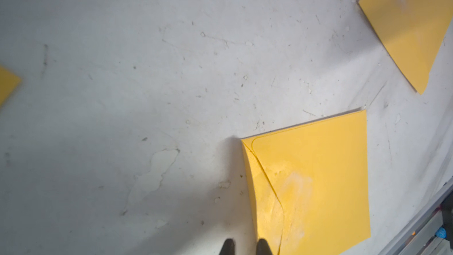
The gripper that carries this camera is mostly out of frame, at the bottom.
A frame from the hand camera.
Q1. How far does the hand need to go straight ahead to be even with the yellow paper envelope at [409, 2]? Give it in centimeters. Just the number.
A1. 14.0

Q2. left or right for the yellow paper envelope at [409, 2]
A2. right

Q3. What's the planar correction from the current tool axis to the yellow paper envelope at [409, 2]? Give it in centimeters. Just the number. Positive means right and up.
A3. (14.1, 11.2)

